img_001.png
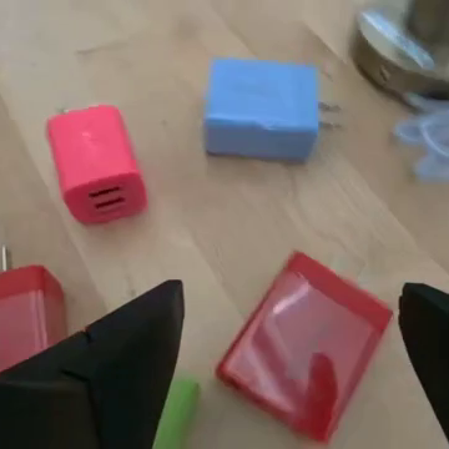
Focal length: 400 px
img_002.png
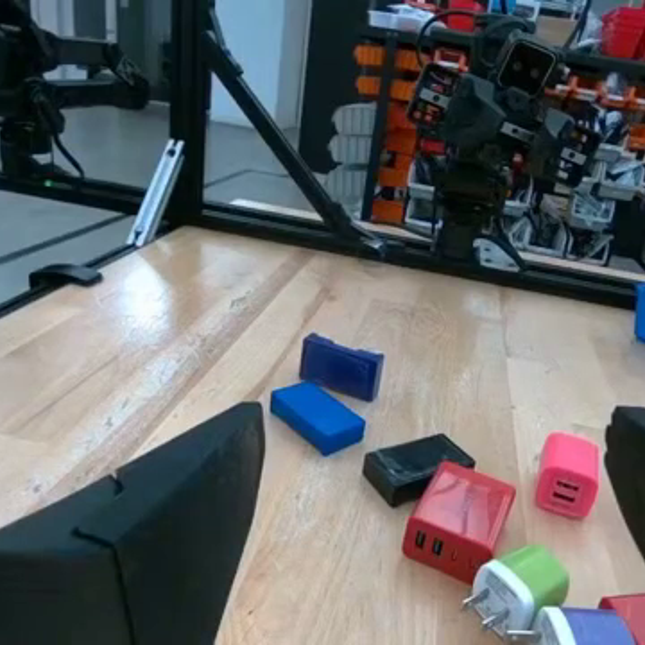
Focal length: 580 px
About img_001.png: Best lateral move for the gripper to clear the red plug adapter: right.
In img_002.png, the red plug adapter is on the right.
